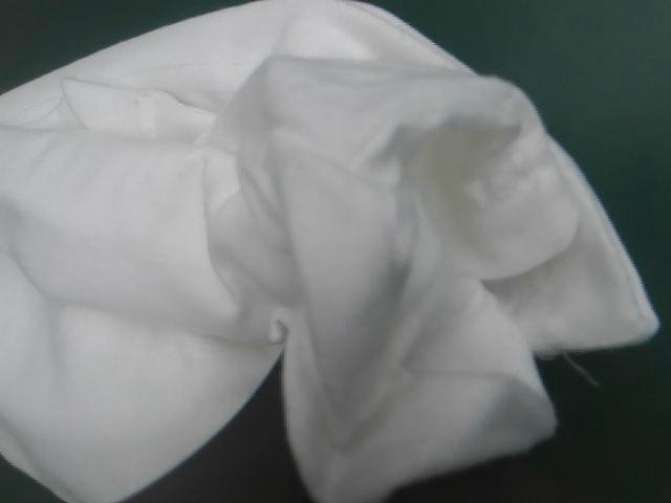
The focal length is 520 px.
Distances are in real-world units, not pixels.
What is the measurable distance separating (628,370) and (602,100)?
54 mm

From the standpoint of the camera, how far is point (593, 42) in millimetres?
102

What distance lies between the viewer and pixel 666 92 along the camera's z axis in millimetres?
97

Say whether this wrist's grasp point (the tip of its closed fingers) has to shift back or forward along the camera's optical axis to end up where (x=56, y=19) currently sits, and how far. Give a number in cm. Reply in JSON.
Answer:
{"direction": "forward", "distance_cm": 6.0}

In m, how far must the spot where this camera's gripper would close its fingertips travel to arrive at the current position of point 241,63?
0.078

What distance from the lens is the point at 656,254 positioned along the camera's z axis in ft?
0.326

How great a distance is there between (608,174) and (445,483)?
0.231 ft

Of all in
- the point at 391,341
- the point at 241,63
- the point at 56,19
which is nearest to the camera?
the point at 391,341

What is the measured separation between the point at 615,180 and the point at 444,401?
0.056 m

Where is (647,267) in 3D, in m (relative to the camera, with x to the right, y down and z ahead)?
(0.060, 0.008, 0.100)

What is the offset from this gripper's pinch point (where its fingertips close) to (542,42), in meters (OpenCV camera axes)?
(0.041, -0.070, -0.016)

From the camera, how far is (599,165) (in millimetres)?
104

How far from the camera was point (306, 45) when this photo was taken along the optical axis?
12.5 cm

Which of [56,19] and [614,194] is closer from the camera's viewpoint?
[614,194]

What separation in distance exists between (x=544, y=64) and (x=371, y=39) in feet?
0.125

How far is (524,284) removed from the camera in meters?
0.107

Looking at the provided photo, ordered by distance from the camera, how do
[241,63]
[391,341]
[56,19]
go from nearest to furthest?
[391,341], [241,63], [56,19]

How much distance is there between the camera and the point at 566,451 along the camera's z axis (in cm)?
11.1

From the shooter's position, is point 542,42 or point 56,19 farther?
point 56,19

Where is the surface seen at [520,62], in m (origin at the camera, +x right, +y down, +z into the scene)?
(0.039, -0.034, 0.109)

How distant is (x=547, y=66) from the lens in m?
0.107

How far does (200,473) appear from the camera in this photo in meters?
0.066

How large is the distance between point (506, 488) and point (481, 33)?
89 mm

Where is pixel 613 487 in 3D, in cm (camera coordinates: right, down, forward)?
(5.7, 5.4, 10.7)
